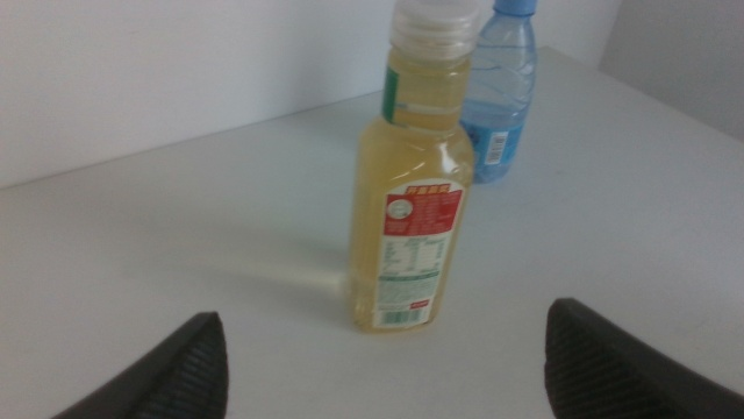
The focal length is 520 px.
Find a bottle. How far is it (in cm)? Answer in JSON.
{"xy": [414, 157], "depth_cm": 25.7}
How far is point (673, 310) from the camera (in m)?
0.382
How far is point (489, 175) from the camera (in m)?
0.482
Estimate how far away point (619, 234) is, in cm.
44.5
